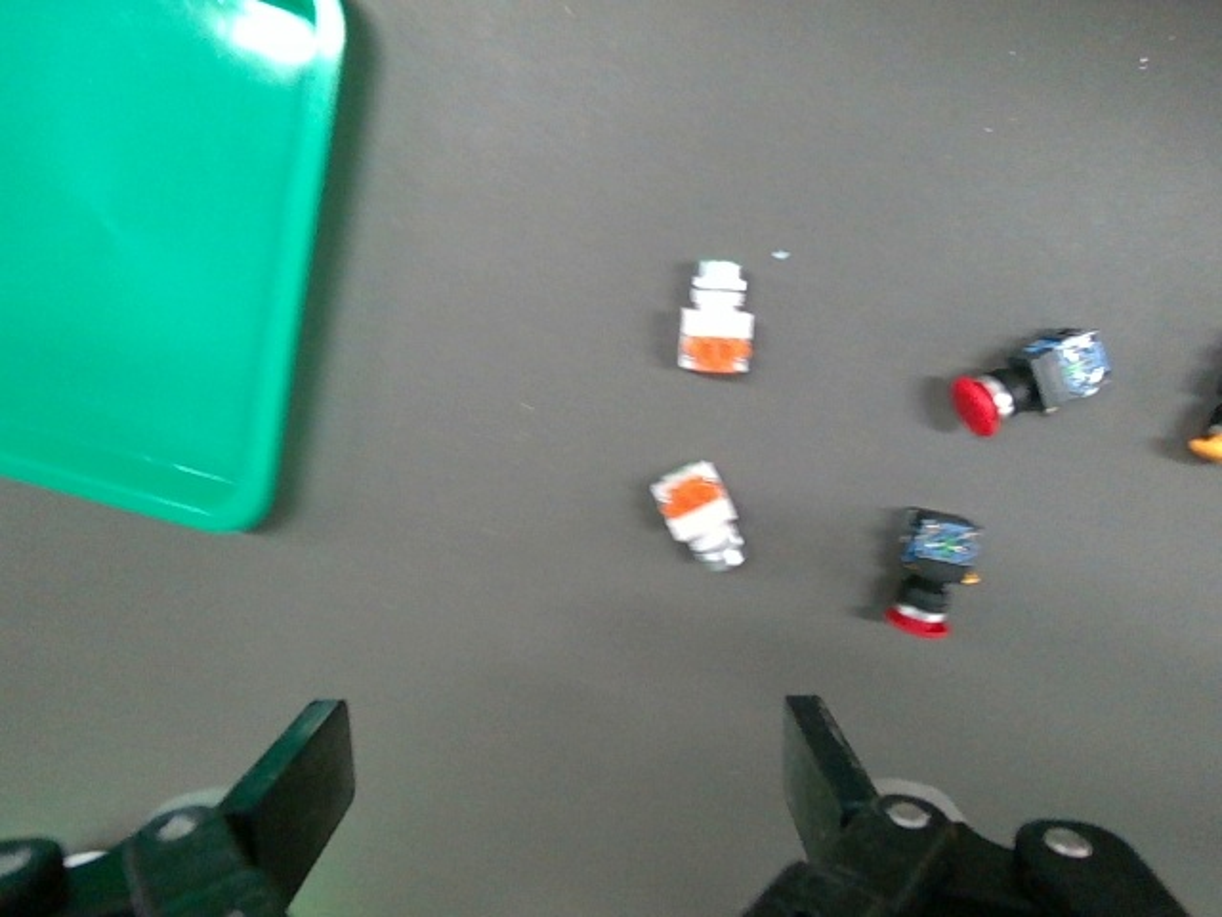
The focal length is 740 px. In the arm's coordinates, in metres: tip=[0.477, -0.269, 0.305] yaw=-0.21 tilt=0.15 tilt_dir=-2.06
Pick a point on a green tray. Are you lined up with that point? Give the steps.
Green tray: at (167, 123)
Where the gripper would land: (619, 453)
Offset right in the picture ≈ -0.257 m
Offset up in the picture ≈ 0.200 m
Picture right, in the arm's axes = (cos(yaw), sin(yaw)) = (cos(-0.21), sin(-0.21)) = (0.978, -0.208)
Picture up, in the arm's axes = (-sin(yaw), cos(yaw)) = (0.208, 0.978)
Move = offset right * picture right + offset up * picture up = -0.257 * (0.978, -0.208) + 0.200 * (0.208, 0.978) = (-0.210, 0.249) m
Target = tip + move = (0.477, -0.269) + (-0.210, 0.249) = (0.267, -0.020) m
Distance to move = sqrt((-0.210)^2 + 0.249^2) = 0.326 m
Lined up (within 0.02 m)? 0.326 >= 0.02, so no
